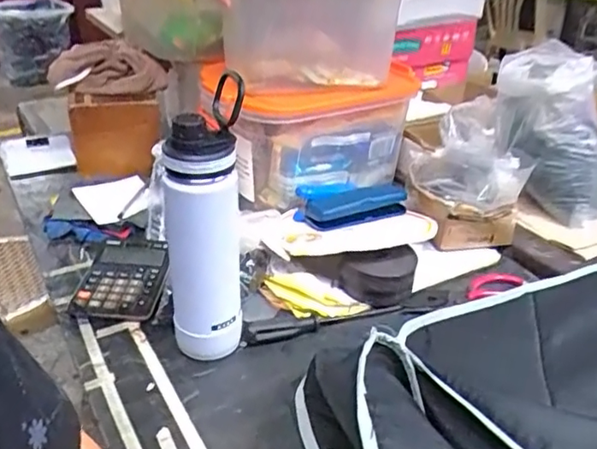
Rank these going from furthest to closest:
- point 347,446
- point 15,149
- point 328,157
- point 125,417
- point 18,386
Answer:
point 15,149
point 328,157
point 125,417
point 347,446
point 18,386

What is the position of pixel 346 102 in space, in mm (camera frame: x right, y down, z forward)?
(71, -179, 848)

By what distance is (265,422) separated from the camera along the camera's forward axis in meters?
0.577

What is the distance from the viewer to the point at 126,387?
61.5 centimetres

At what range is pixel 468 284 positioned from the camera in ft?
2.556

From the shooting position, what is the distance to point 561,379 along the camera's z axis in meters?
0.558

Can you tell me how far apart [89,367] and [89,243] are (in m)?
0.260

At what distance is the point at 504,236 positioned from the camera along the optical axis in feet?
2.775

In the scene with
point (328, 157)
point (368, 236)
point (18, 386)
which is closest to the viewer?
point (18, 386)

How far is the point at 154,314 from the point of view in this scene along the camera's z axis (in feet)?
2.286

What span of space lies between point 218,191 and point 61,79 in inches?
22.89

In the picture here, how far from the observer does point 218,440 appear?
55.7 cm

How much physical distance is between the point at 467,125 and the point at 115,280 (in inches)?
24.20

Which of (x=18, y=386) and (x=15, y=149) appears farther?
(x=15, y=149)

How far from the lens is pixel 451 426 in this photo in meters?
0.478

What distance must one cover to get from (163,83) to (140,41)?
0.088 metres

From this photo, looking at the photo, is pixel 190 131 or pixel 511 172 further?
pixel 511 172

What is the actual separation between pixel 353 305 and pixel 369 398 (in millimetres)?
250

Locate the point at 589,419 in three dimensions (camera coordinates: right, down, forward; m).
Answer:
(0.244, 0.163, 0.482)

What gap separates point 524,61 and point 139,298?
2.394 ft

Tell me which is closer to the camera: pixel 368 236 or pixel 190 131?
pixel 190 131

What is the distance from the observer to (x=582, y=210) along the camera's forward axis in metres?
0.878

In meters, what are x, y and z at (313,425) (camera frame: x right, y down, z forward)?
(0.015, 0.196, 0.563)
